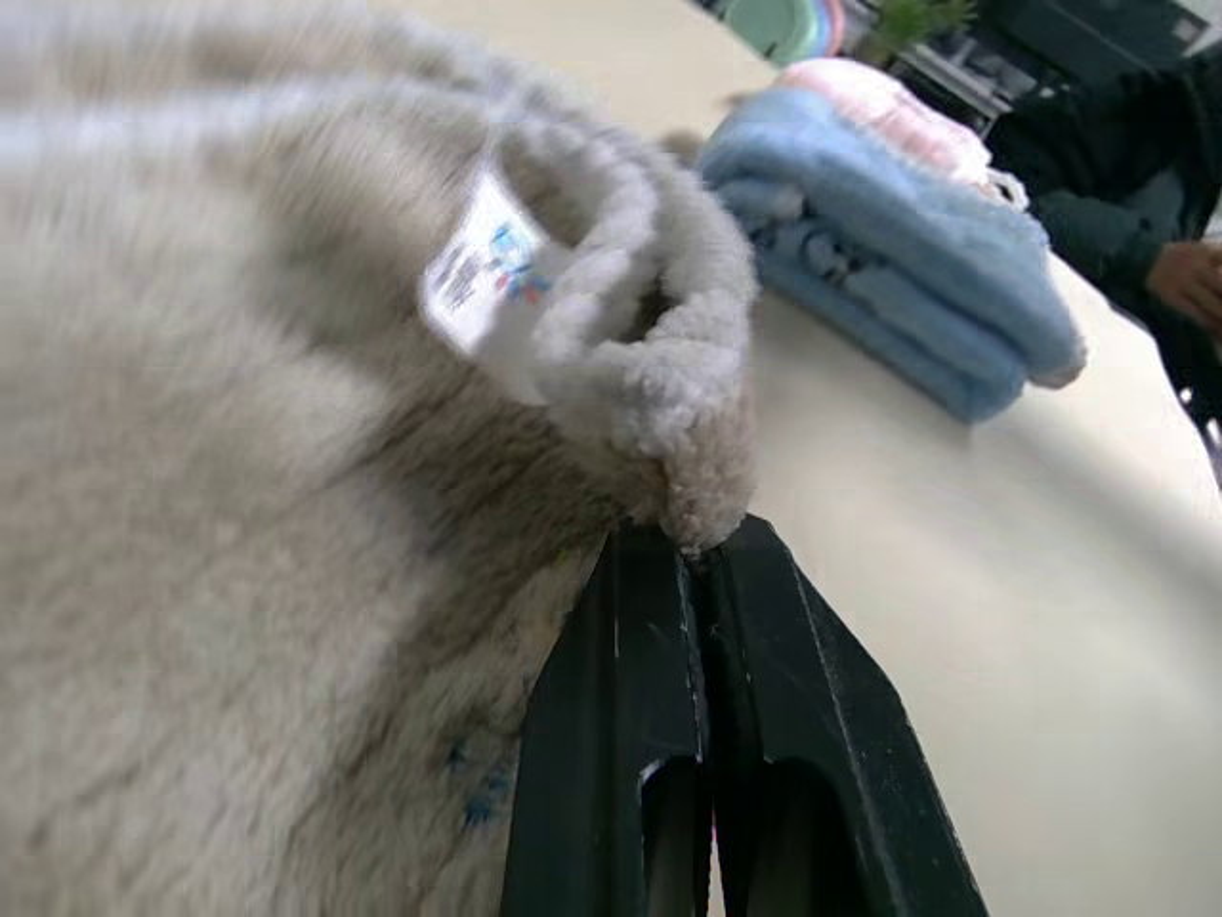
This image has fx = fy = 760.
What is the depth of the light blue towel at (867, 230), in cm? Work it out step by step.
Physical size ≈ 15.3 cm
Edge pixels: (720, 127), (1075, 375)
Size in pixels = √((1075 − 720)² + (375 − 127)²) = 433 px
Distance from the camera = focal length × physical size ÷ size in pixels = 760 × 15.3 ÷ 433 = 26.9 cm
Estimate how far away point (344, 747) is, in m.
0.076
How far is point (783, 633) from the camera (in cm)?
6.9
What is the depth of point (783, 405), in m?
0.212
